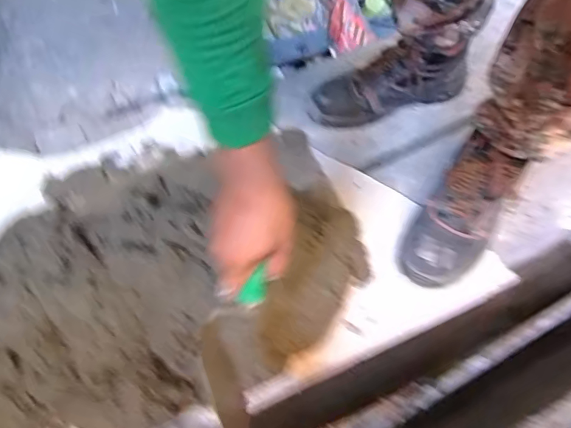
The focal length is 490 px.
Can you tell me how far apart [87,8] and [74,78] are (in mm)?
327

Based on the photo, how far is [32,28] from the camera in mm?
1844

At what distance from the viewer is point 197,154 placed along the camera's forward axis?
2.563 feet

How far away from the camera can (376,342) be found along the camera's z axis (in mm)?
648

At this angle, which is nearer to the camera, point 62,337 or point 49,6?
point 62,337

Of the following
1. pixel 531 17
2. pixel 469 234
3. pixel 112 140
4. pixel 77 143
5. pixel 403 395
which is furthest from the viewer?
pixel 77 143

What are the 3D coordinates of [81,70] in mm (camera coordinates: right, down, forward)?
(-765, -539, 1815)

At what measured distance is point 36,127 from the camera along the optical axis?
1.74 metres

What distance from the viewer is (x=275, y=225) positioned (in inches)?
17.23

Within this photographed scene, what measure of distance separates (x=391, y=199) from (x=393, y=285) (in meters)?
0.14

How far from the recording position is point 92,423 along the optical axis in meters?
0.54

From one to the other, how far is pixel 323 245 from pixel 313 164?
0.506ft

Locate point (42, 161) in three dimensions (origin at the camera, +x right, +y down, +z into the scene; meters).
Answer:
(-0.387, -0.084, 0.774)

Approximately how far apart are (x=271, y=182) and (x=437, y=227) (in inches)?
13.80

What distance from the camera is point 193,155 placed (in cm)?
78.2

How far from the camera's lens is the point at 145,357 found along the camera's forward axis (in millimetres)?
564

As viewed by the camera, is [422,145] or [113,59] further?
[113,59]

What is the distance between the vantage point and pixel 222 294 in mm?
459

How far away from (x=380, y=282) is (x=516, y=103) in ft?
0.96

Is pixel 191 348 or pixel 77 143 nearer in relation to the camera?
pixel 191 348

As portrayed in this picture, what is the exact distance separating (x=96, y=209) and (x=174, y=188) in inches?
4.68

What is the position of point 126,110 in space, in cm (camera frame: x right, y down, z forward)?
(-61.5, -40.0, 187.2)

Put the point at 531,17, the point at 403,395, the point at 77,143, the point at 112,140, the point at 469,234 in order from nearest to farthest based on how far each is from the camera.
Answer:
1. the point at 531,17
2. the point at 469,234
3. the point at 112,140
4. the point at 403,395
5. the point at 77,143
